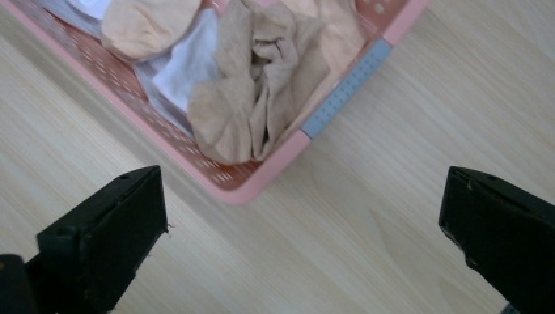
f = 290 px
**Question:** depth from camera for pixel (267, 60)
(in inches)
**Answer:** 9.3

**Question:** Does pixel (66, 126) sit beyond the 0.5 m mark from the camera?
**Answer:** no

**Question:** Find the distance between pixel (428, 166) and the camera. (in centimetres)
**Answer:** 25.8

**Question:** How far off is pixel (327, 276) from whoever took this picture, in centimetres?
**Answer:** 25.0

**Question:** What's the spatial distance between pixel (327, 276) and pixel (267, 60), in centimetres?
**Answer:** 19.4

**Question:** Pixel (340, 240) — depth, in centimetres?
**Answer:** 25.2

